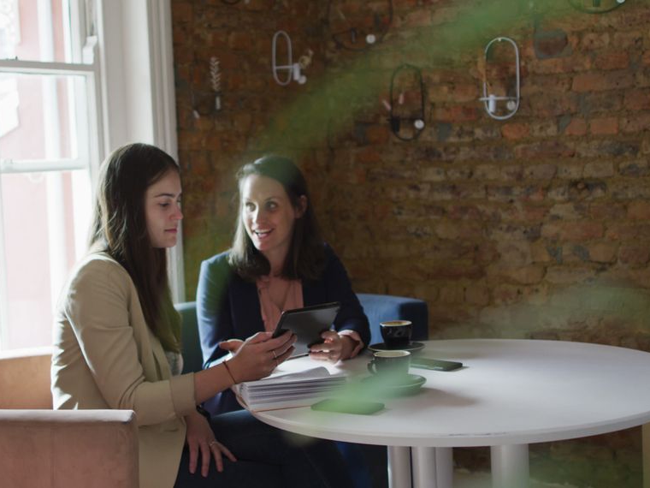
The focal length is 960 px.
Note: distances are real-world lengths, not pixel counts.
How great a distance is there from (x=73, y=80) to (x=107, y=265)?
4.41 feet

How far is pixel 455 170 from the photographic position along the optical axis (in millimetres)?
3810

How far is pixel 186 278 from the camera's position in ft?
11.7

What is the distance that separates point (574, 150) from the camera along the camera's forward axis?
3.54 metres

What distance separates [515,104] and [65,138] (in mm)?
1657

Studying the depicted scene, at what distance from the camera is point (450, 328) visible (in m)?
3.86

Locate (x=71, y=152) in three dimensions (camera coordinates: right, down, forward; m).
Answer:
(-0.88, -0.32, 3.30)

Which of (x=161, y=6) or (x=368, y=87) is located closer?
(x=161, y=6)

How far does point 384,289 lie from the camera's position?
403 centimetres

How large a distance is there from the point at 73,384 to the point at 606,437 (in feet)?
7.04

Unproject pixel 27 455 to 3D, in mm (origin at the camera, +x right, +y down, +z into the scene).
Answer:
(-575, 410, 1832)

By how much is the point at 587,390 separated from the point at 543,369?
239 millimetres

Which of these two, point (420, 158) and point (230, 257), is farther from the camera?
point (420, 158)

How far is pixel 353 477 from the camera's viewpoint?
2.69 meters

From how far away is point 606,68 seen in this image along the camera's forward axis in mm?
3459

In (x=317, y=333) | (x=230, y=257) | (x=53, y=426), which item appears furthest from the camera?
(x=230, y=257)

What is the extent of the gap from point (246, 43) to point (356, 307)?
1326mm

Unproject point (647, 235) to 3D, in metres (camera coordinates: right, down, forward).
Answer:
(1.13, -0.03, 3.42)

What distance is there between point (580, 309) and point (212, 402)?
4.96 feet

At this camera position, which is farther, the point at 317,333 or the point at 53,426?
the point at 317,333

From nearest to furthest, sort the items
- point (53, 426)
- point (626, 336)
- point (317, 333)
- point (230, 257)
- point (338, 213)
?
point (53, 426) < point (317, 333) < point (230, 257) < point (626, 336) < point (338, 213)

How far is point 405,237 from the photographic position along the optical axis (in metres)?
3.96

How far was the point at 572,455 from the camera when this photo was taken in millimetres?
3612
